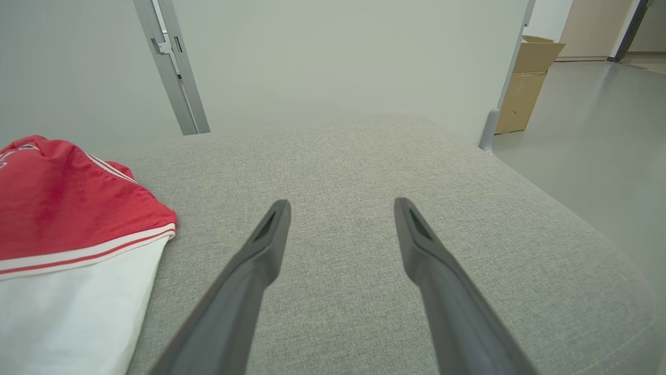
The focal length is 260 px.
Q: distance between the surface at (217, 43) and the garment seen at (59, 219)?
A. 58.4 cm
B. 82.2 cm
A. 58.4 cm
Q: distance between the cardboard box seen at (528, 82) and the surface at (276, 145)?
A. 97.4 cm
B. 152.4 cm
B. 152.4 cm
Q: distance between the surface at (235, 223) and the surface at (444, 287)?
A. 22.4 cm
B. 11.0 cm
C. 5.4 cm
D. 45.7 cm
A. 22.4 cm
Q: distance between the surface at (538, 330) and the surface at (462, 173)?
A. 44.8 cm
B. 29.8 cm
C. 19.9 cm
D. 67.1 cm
C. 19.9 cm
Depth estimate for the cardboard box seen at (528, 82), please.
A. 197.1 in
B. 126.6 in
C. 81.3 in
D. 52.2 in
D. 52.2 in
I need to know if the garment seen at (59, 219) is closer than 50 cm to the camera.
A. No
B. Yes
B. Yes
